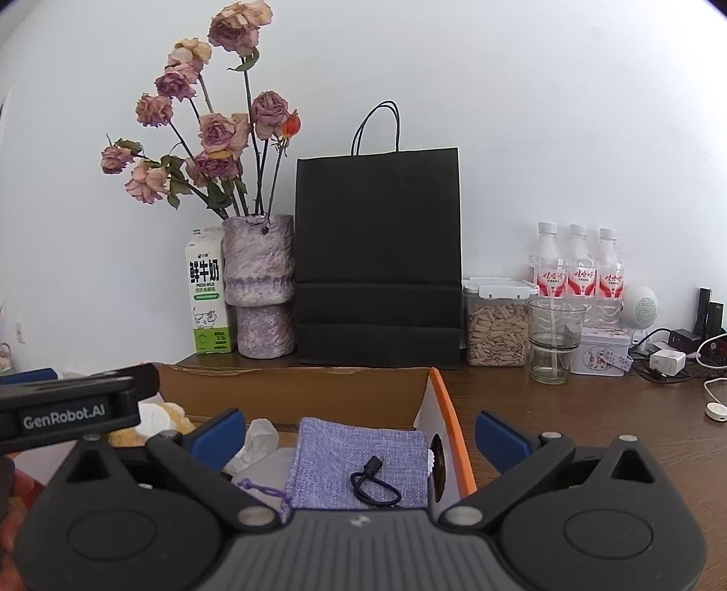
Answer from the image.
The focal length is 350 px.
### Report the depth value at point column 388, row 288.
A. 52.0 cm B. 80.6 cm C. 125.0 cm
A. 52.0 cm

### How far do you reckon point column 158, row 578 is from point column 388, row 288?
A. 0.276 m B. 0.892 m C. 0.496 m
C. 0.496 m

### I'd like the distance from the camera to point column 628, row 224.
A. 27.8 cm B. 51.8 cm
B. 51.8 cm

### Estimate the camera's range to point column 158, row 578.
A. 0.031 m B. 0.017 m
A. 0.031 m

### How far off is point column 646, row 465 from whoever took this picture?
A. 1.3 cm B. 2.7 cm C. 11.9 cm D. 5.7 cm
D. 5.7 cm

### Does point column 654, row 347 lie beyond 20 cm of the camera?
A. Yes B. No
A. Yes

